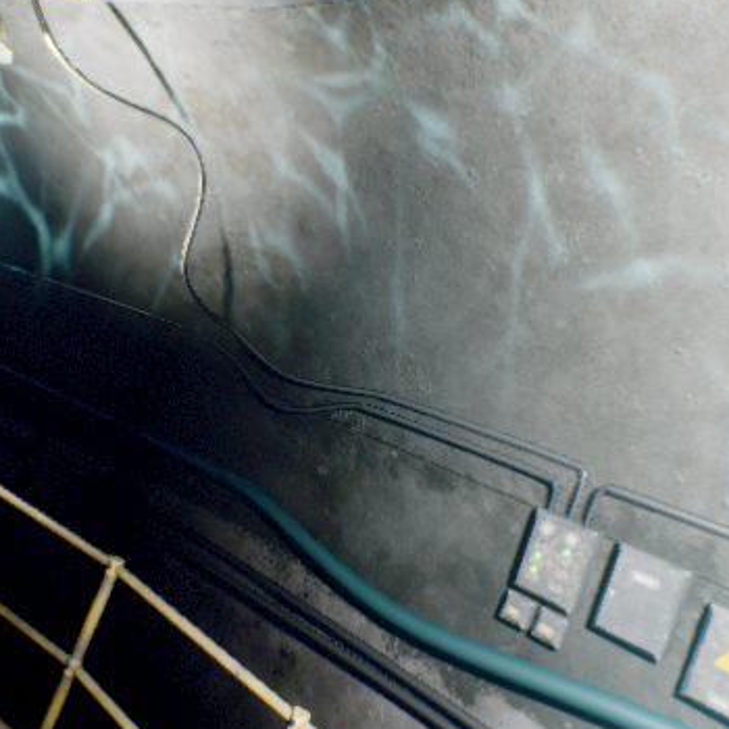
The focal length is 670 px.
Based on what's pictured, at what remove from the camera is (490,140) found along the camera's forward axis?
292 centimetres

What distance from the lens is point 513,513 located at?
3.48 m

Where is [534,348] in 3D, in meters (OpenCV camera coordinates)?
(0.81, -0.07, 3.32)

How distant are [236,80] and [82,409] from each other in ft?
8.90

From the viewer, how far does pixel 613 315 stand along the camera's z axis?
3.00 m

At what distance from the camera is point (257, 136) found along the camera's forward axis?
3.74 meters

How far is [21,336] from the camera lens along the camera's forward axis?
521cm

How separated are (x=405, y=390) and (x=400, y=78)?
1.67 metres

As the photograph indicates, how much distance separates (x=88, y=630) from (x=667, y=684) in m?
2.60

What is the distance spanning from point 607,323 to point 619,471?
27.1 inches

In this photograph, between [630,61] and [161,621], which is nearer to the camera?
[630,61]

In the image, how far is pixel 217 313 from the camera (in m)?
4.55

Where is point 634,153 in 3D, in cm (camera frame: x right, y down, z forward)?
(98, -77, 257)

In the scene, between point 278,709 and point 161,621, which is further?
point 161,621

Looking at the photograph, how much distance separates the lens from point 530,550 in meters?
3.25

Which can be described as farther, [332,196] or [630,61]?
[332,196]

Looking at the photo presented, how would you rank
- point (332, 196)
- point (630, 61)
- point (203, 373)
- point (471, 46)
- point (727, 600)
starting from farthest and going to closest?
point (203, 373), point (332, 196), point (727, 600), point (471, 46), point (630, 61)

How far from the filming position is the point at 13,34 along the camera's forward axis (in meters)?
4.08

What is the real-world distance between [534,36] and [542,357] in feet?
4.70

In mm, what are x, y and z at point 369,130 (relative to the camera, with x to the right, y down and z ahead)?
(13, -1128, 3289)

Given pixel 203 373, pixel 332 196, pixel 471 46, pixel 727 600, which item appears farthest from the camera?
pixel 203 373

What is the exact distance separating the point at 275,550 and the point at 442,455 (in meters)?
1.32

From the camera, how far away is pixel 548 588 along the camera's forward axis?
3.16 m
